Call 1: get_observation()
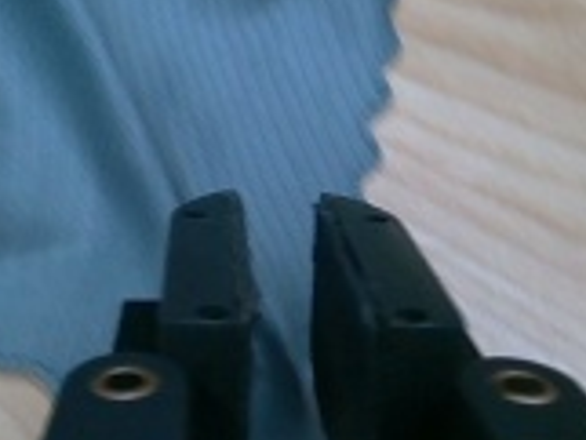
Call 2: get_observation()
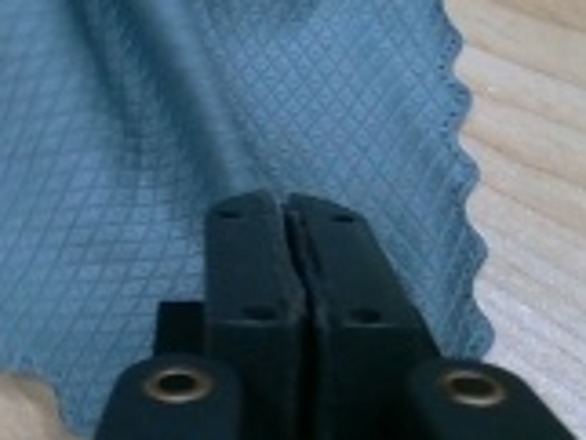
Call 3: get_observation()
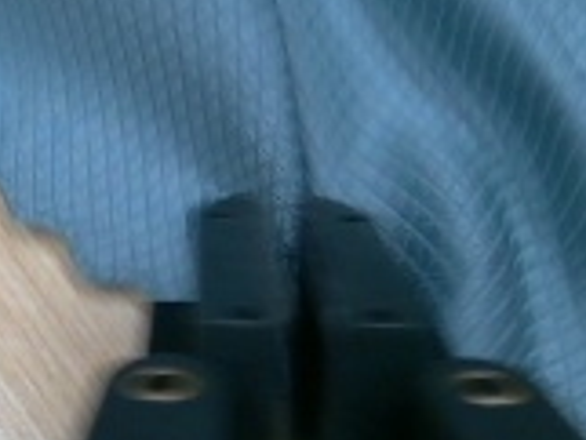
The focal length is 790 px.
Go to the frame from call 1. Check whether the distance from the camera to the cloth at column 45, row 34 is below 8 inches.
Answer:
yes
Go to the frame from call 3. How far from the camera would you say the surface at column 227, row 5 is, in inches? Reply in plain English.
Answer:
The camera is 4.5 inches from the surface at column 227, row 5.
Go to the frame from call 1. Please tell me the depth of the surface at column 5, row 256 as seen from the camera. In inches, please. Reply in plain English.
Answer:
The depth is 4.2 inches.
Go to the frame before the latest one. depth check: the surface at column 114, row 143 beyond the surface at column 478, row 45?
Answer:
no
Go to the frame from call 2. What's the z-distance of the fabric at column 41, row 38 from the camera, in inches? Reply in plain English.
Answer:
Maybe 4.3 inches.
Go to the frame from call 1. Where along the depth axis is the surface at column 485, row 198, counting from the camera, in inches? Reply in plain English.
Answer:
Roughly 5.7 inches.
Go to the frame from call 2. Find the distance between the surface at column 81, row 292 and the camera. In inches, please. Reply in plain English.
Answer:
3.8 inches, roughly.
